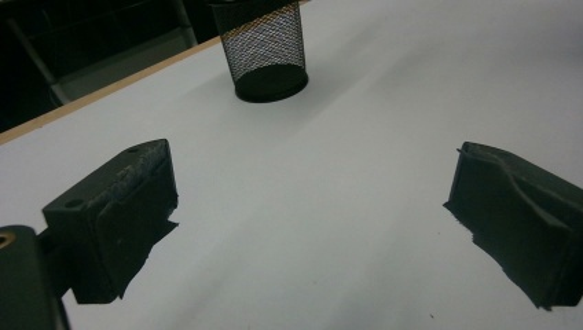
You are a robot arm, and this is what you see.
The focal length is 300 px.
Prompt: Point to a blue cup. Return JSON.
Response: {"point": null}

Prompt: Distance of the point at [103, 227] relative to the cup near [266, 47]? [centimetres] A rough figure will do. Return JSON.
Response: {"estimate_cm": 26}

